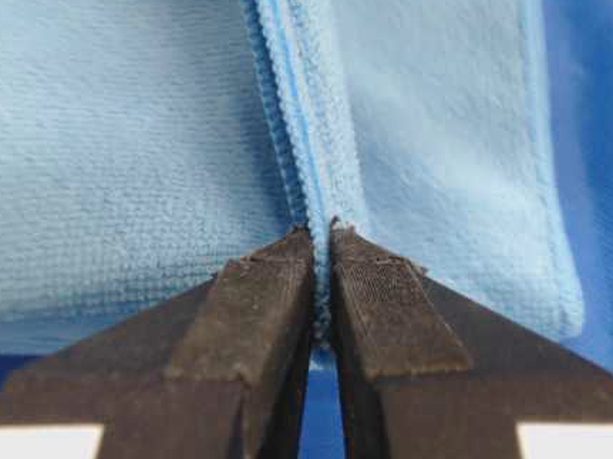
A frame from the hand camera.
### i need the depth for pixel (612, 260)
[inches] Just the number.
7.8

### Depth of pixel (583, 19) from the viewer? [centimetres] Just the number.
21.2

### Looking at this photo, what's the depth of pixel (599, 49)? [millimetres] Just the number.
210

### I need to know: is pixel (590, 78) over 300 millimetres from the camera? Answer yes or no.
No.

